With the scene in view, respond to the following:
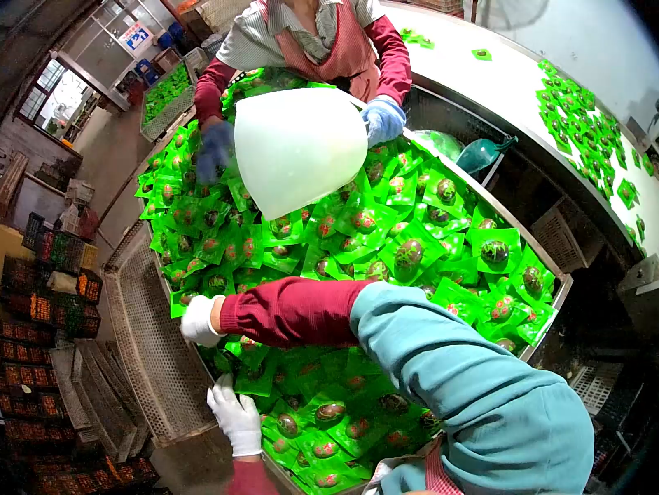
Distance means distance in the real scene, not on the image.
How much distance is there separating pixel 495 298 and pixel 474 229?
12.5cm

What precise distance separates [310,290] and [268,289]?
55 millimetres

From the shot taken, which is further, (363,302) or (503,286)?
(503,286)

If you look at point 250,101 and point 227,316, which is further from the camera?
point 227,316

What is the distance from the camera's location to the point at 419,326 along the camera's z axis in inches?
8.90

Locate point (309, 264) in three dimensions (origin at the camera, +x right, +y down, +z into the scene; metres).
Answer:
(-0.035, 0.029, 0.437)

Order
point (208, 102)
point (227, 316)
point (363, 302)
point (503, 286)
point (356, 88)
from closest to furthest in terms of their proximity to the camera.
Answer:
point (363, 302) → point (227, 316) → point (503, 286) → point (208, 102) → point (356, 88)

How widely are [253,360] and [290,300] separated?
18.6cm

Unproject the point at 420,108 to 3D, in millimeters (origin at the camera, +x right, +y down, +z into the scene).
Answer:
(381, -565, 877)

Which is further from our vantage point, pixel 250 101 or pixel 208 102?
pixel 208 102

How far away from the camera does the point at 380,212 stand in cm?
44.1

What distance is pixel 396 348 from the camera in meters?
0.217

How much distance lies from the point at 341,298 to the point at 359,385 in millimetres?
173

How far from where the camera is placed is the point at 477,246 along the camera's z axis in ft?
1.250

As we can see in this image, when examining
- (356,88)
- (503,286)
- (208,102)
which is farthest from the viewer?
(356,88)

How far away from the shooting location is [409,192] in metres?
0.435

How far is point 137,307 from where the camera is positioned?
109.3 centimetres

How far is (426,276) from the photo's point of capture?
1.297ft

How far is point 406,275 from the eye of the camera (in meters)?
0.413

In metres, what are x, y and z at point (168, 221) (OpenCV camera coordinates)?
(-0.426, -0.066, 0.568)

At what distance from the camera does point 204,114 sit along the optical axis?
18.67 inches

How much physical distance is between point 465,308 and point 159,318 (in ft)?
4.270

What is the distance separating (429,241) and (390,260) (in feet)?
0.250
